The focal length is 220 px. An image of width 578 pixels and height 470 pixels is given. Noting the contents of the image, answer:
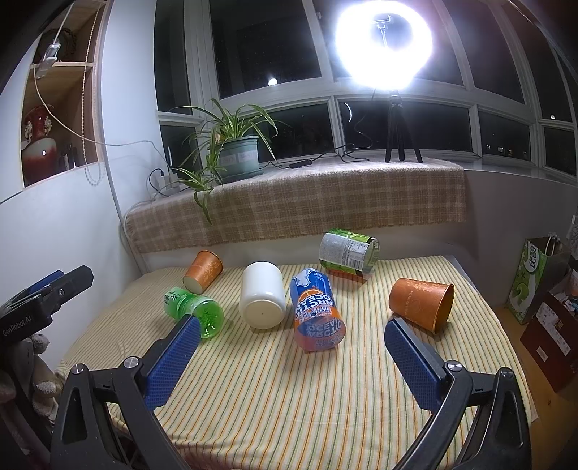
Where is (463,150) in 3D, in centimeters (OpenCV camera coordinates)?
(106.2, -61.3, 95.1)

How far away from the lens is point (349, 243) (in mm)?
391

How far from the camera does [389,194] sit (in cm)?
42.2

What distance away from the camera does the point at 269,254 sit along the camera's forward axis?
53.0 centimetres

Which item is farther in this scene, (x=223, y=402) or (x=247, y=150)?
(x=247, y=150)

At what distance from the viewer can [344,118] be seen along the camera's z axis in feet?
3.348

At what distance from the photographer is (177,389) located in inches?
9.17

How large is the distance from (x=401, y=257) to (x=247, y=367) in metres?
0.405

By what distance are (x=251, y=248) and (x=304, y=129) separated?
0.893m

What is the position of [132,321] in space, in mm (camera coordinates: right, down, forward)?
(-343, 154, 375)

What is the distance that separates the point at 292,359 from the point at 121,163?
0.765 m

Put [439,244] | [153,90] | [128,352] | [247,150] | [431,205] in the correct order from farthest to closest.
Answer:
[153,90]
[247,150]
[439,244]
[431,205]
[128,352]

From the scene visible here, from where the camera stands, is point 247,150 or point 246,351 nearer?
point 246,351

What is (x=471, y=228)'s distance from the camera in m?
0.418

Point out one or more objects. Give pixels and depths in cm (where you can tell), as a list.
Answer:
- potted plant (235, 152): 55.2 cm
- blue-orange cup (316, 315): 25.7 cm
- white cup (263, 295): 30.6 cm
- green-labelled can (349, 253): 38.5 cm
- green cup (193, 313)
- ring light (385, 42)

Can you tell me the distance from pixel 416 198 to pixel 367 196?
0.369 ft

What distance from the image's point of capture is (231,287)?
18.03 inches

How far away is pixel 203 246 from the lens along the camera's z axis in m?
0.550
